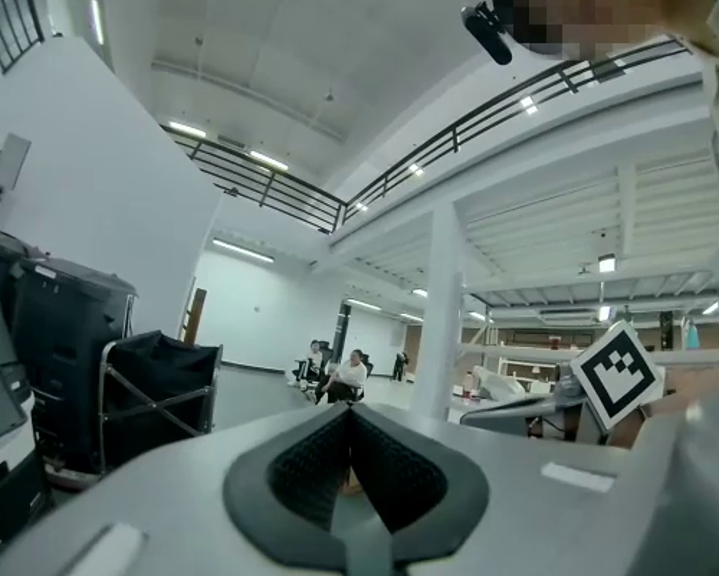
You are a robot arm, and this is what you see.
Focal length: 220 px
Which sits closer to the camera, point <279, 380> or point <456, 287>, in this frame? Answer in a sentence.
Point <456, 287> is closer to the camera.
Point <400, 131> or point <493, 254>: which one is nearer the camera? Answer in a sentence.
Point <493, 254> is closer to the camera.
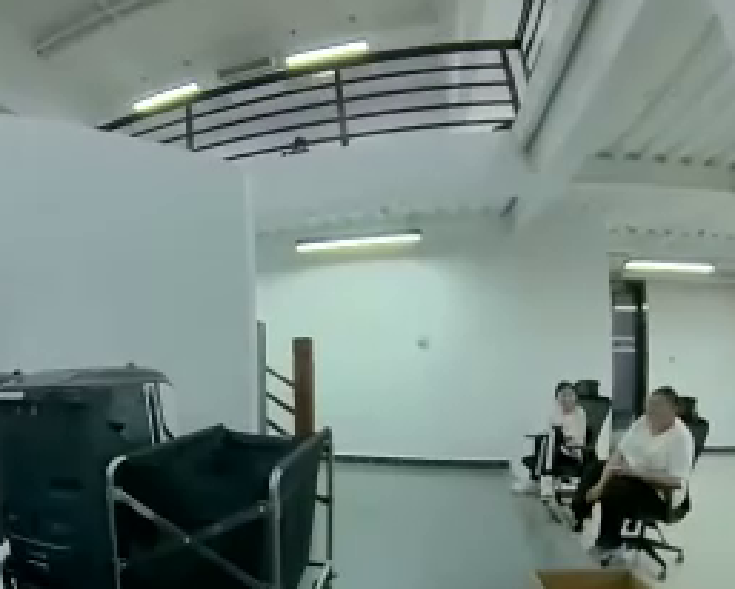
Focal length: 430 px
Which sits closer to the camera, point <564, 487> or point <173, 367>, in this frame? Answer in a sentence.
Point <173, 367> is closer to the camera.
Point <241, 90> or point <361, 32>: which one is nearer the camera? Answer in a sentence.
Point <241, 90> is closer to the camera.
